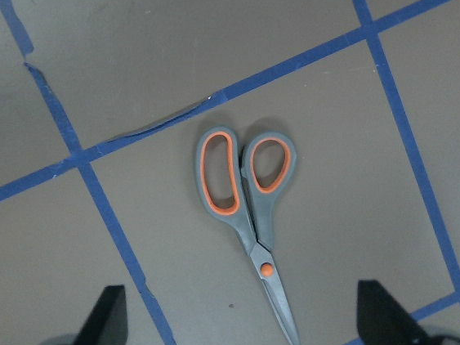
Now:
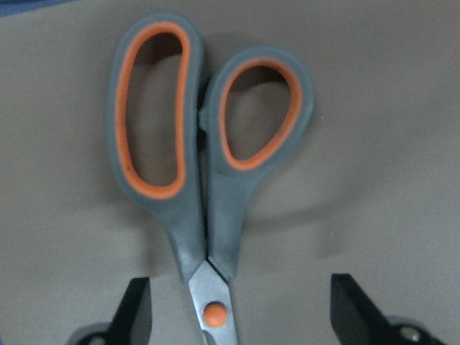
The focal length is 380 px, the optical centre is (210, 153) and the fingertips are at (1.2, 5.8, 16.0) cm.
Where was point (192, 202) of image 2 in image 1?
[245, 213]
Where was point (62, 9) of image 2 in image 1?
[164, 132]
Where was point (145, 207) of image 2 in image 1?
[223, 220]
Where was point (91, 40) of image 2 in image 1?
[181, 144]
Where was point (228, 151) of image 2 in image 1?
[258, 185]
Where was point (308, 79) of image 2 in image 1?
[291, 144]
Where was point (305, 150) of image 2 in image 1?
[298, 176]
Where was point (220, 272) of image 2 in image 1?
[265, 247]
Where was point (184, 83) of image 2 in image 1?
[231, 158]
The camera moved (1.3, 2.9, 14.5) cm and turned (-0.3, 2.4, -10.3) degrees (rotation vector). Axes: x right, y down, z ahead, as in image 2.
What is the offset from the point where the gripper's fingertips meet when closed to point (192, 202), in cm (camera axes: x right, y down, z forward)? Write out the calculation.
Match in image 1: (245, 213)
Lens distortion: small
Without the rotation = (245, 213) rotated by (0.3, -2.4, 10.3) degrees = (218, 215)
Parallax in x = 218 - 192 = 26 px
Pixels from centre = 218 - 210 = 8 px
Depth = (focal length * move right - pixels from centre * move ahead) / parallax = (380 * 1.3 - 8 * 14.5) / 26 = (494 - 116) / 26 = 378 / 26 = 14.5 cm
Right of the camera = (x - centre x) * depth / focal length = (192 - 210) * 14.5 / 380 = -0.7 cm
Down from the camera = (y - centre y) * depth / focal length = (202 - 153) * 14.5 / 380 = 1.9 cm
From the fingertips = (right, down, depth) - fingertips = (-0.7, 1.9, 14.5) - (1.2, 5.8, 16.0) = (-1.9, -3.9, -1.5) cm
Would the fingertips close on that exact spot? no
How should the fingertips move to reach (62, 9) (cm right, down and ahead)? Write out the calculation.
Match in image 1: (164, 132)
Lens distortion: small
Without the rotation = (164, 132) rotated by (0.3, -2.4, 10.3) degrees = (153, 121)
Parallax in y = 121 - 9 = 112 px
Pixels from centre = 121 - 153 = -32 px
Depth = (focal length * move down - pixels from centre * move ahead) / parallax = (380 * 2.9 - (-32) * 14.5) / 112 = (1102 - (-464)) / 112 = 1566 / 112 = 14.0 cm
Right of the camera = (x - centre x) * depth / focal length = (62 - 210) * 14.0 / 380 = -5.5 cm
Down from the camera = (y - centre y) * depth / focal length = (9 - 153) * 14.0 / 380 = -5.3 cm
From the fingertips = (right, down, depth) - fingertips = (-5.5, -5.3, 14.0) - (1.2, 5.8, 16.0) = (-6.7, -11.1, -2.0) cm
Would the fingertips close on that exact spot? no
